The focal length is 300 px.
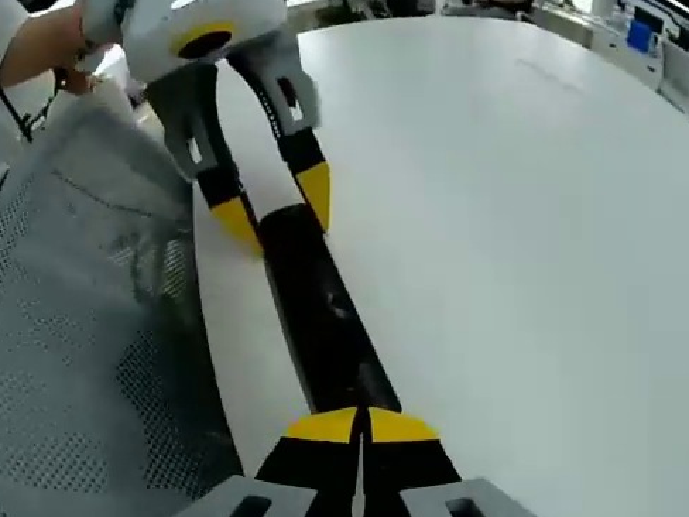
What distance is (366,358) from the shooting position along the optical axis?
0.137 meters

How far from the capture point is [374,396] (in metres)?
0.124

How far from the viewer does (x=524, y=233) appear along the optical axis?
0.597 ft

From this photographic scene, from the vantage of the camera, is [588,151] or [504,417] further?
[588,151]

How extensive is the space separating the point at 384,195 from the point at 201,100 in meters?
0.143

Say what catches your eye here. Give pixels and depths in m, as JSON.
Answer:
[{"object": "remote", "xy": [324, 325], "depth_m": 0.148}]

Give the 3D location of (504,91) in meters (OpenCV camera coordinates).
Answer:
(0.211, -0.226, 0.311)

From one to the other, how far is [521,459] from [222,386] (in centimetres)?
16.8

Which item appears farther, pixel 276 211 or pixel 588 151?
pixel 588 151

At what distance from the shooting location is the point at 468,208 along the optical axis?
0.659 feet

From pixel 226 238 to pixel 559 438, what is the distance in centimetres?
25.5

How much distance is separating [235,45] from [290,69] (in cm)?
3.5

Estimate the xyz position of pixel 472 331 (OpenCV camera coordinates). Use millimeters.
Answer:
(70, 40, 151)

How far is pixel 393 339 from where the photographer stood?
155 mm

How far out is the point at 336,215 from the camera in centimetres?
21.2

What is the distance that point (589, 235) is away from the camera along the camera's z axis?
17.2cm

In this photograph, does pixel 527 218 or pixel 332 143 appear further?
pixel 332 143

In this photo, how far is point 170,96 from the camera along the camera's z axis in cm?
12.6
